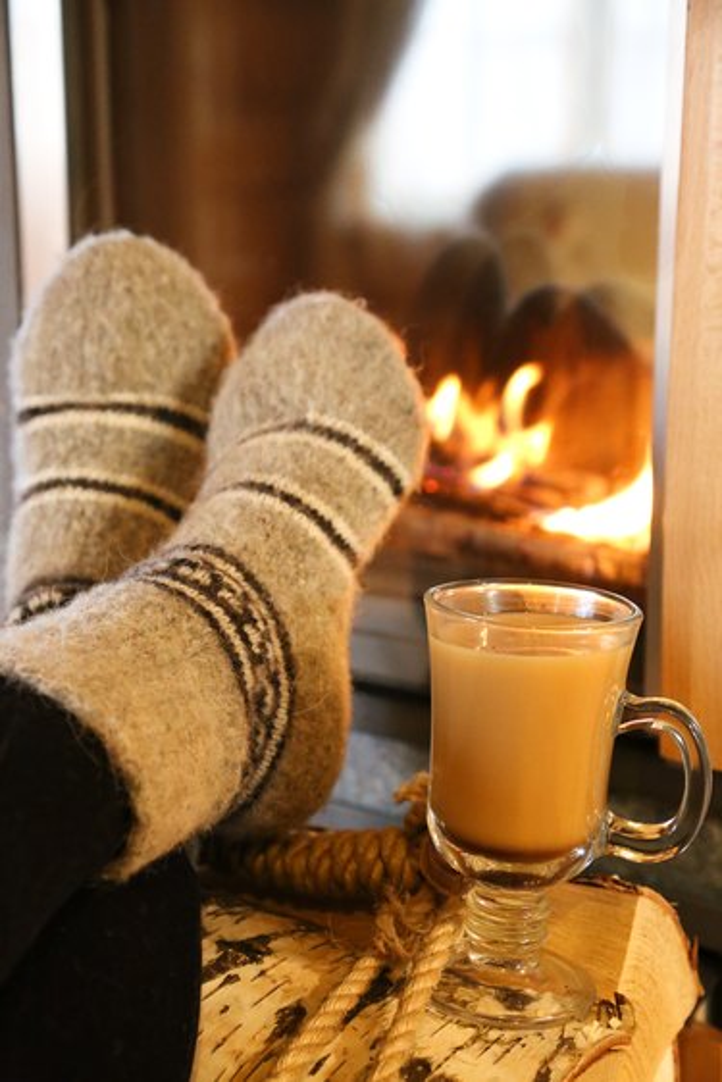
The direct distance between the creamy beige drink at (522, 734) and the glass mug at (536, 780) works out to 1.6 centimeters.
The direct distance between the wool sock at (106, 412) and the point at (278, 239) works out to 15.3 centimeters.
The direct distance between the point at (0, 283) and the point at (699, 257) works out to 39.2 centimeters.
The distance from the camera to the point at (278, 239) exceeds that to the glass mug at (536, 780) by 33.1 centimeters.
The creamy beige drink at (522, 734) lies at roughly 59.6 centimeters from the camera.
The range from the camera to the wool sock at (106, 412) is 83.0 centimeters.
